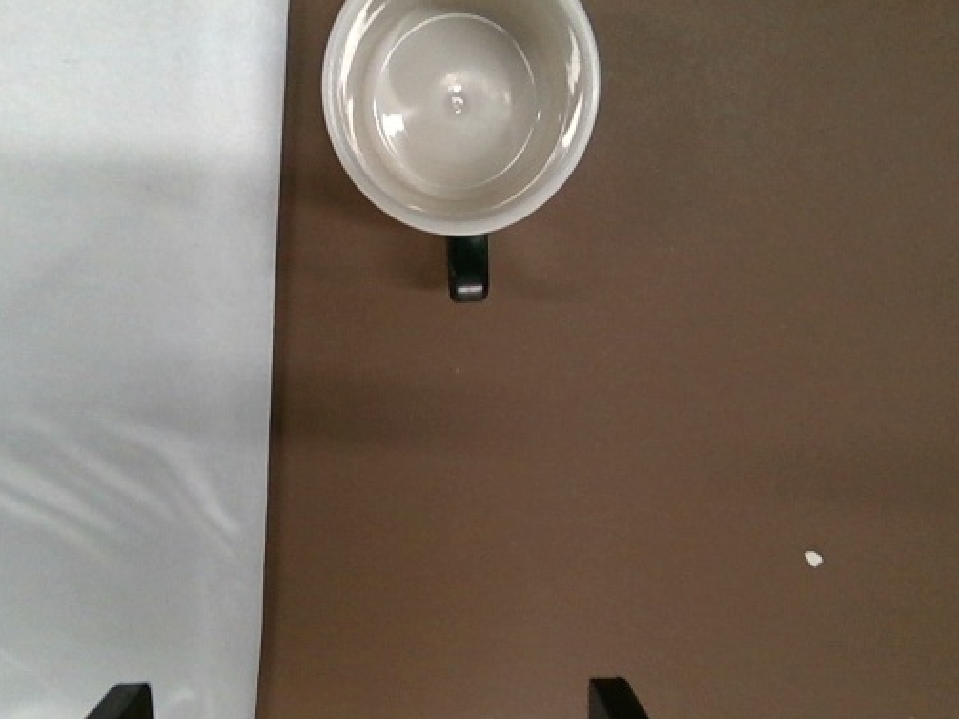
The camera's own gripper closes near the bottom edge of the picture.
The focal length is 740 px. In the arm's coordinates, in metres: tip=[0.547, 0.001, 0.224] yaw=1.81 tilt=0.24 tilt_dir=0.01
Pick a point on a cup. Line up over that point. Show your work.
Cup: at (462, 65)
Spot straight below the gripper: (420, 386)
Error right in the picture ≈ 0.020 m
Error up in the picture ≈ 0.149 m
Picture right, in the arm's axes = (cos(yaw), sin(yaw)) = (cos(1.81), sin(1.81)) = (-0.237, 0.972)
Picture up, in the arm's axes = (-sin(yaw), cos(yaw)) = (-0.972, -0.237)
Move = error right * picture right + error up * picture up = 0.020 * (-0.237, 0.972) + 0.149 * (-0.972, -0.237) = (-0.150, -0.016) m
Goal = tip + move = (0.547, 0.001) + (-0.150, -0.016) = (0.397, -0.015) m
Length of the move = sqrt((-0.150)^2 + (-0.016)^2) = 0.151 m
Lined up already (within 0.02 m)? 0.151 >= 0.02, so no
